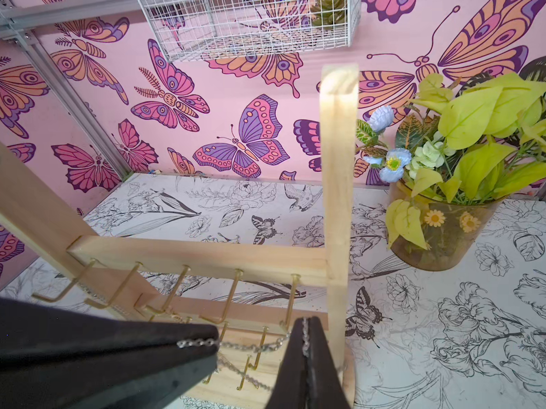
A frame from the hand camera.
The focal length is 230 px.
How much more must the gripper move forward for its fingers to be level with the light-wood stand at [99, 261]?
[A] 4.1 cm [B] 7.6 cm [C] 2.2 cm
[B] 7.6 cm
Relative to the gripper, is the light-wood stand at [99, 261] on the left?
[A] No [B] Yes
[B] Yes
